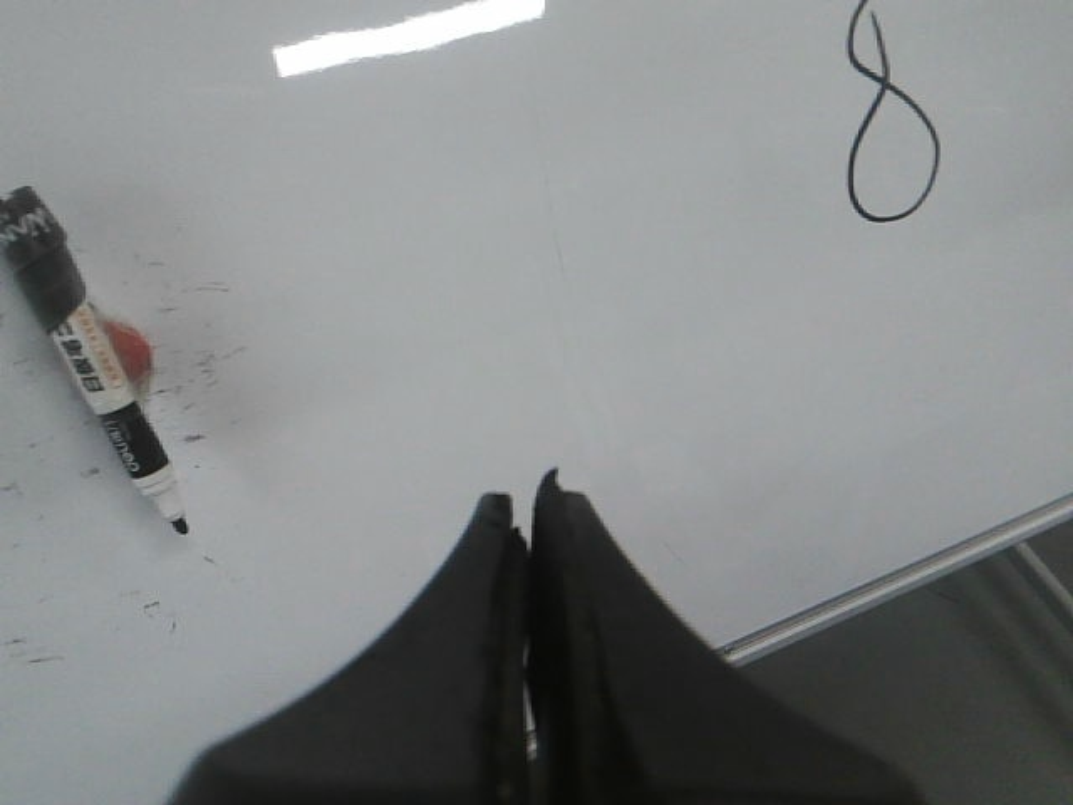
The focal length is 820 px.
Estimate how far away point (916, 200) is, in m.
0.422
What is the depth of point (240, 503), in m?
0.355
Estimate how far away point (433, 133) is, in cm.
33.6
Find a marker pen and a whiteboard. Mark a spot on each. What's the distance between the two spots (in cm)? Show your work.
Marker pen: at (31, 235), depth ≈ 27.5 cm
Whiteboard: at (564, 238), depth ≈ 36.9 cm
Difference across the image ≈ 18.0 cm
Depth difference = 36.9 - 27.5 = 9.4 cm
Total distance = √(difference across the image² + depth difference²) = √(18.0² + 9.4²) = 20.3 cm
